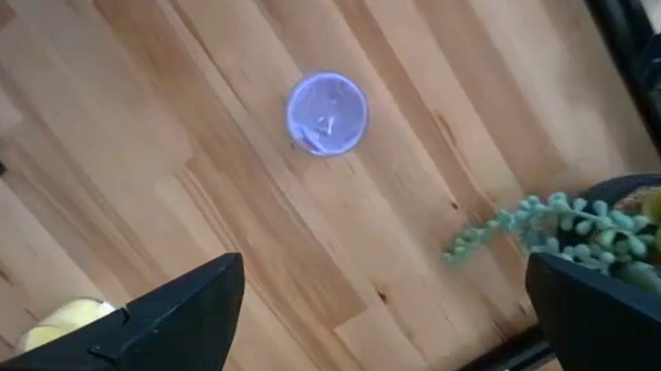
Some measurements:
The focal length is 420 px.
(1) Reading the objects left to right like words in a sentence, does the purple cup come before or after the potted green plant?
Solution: before
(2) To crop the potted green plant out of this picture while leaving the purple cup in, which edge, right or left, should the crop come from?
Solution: right
